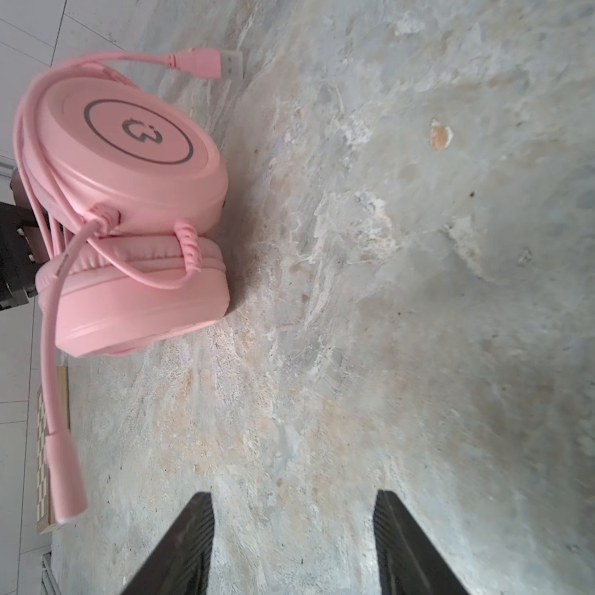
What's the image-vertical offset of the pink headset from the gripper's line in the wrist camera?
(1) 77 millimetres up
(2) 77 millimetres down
(1) 77 millimetres up
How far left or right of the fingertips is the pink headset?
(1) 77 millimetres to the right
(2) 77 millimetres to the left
(2) 77 millimetres to the left
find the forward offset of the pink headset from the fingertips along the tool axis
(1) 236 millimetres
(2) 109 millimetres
(2) 109 millimetres
